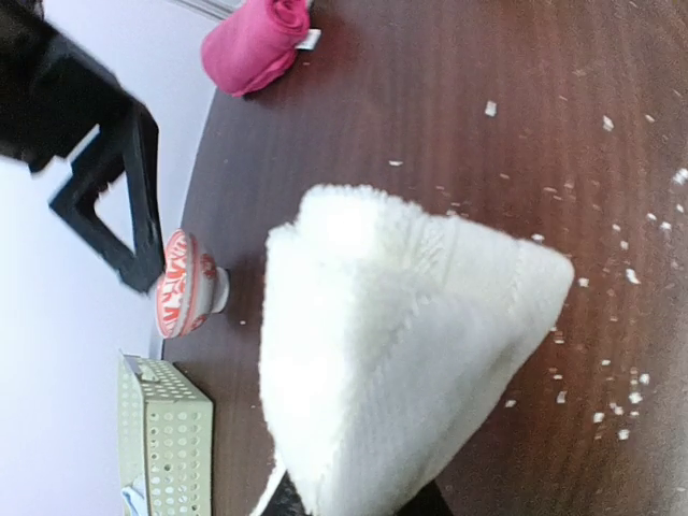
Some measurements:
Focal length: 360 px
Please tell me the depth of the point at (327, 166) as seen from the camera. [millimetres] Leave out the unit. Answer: 267
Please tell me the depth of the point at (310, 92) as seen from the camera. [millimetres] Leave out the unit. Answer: 308
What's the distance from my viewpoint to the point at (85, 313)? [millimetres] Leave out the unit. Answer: 471
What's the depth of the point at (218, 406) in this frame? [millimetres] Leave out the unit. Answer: 347
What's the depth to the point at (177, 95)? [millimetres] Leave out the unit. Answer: 551
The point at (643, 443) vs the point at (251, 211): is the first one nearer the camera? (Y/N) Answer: Y
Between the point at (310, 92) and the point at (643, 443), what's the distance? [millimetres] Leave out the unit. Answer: 347
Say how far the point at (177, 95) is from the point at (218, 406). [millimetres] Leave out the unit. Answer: 532
